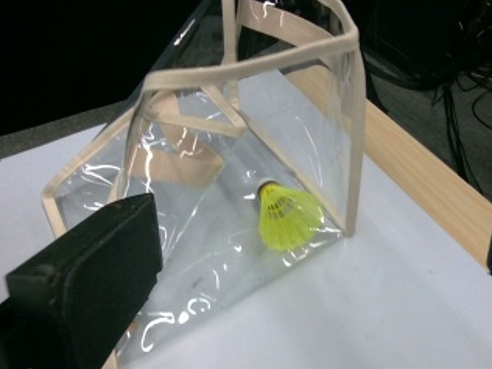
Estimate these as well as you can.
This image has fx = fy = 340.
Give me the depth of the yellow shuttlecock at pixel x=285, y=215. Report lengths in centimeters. 33.9
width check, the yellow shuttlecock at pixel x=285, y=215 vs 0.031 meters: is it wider Yep
